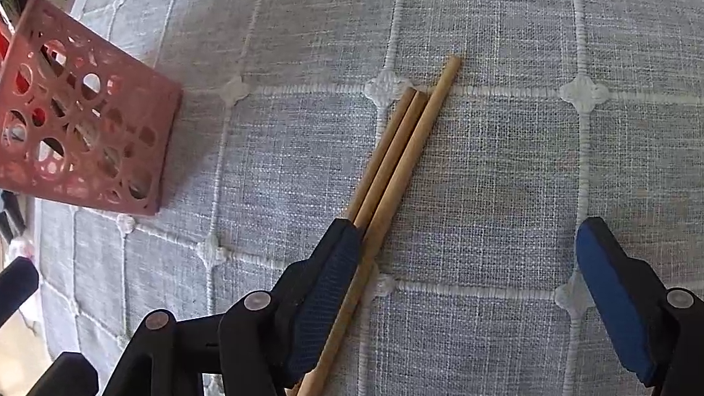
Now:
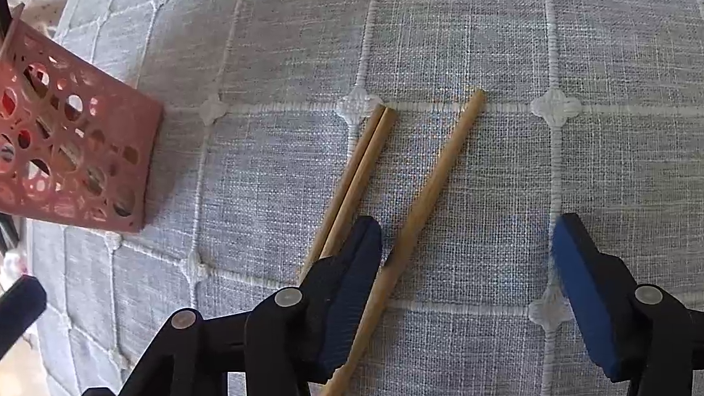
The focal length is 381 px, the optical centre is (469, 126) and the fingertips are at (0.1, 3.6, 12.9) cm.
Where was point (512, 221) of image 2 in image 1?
[541, 204]
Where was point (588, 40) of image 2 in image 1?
[614, 29]
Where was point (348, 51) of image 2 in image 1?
[376, 34]
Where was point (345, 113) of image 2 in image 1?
[373, 95]
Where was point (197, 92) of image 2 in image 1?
[217, 75]
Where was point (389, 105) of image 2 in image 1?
[419, 88]
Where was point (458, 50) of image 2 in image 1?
[488, 35]
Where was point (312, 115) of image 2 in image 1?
[339, 96]
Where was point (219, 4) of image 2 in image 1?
out of view
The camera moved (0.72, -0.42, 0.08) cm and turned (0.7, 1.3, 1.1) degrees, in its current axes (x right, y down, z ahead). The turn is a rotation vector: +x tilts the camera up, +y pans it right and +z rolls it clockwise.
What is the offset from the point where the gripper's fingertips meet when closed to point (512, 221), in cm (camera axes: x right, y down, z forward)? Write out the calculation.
Match in image 1: (541, 204)
Lens distortion: small
With the camera's turn undone = (541, 204) rotated by (-0.7, -1.3, -1.1) degrees = (534, 207)
Parallax in x = 534 - 512 = 22 px
Pixels from centre = 534 - 469 = 65 px
Depth = (focal length * move right - pixels from centre * move ahead) / parallax = (381 * 0.72 - 65 * 0.08) / 22 = (274.32 - 5.2) / 22 = 269.12 / 22 = 12.2 cm
Right of the camera = (x - centre x) * depth / focal length = (512 - 469) * 12.2 / 381 = 1.4 cm
Down from the camera = (y - centre y) * depth / focal length = (221 - 126) * 12.2 / 381 = 3.0 cm
From the fingertips = (right, down, depth) - fingertips = (1.4, 3.0, 12.2) - (0.1, 3.6, 12.9) = (1.3, -0.6, -0.7) cm
Would the fingertips close on that exact spot? yes
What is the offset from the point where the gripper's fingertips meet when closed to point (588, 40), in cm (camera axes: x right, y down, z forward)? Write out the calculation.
Match in image 1: (614, 29)
Lens distortion: too large to triangulate
Depth ~ 13.8 cm
Right of the camera ~ 4.5 cm
Down from the camera ~ -3.3 cm
From the fingertips = (right, down, depth) - fingertips = (4.5, -3.3, 13.8) - (0.1, 3.6, 12.9) = (4.4, -6.9, 0.9) cm
Would the fingertips close on that exact spot? no
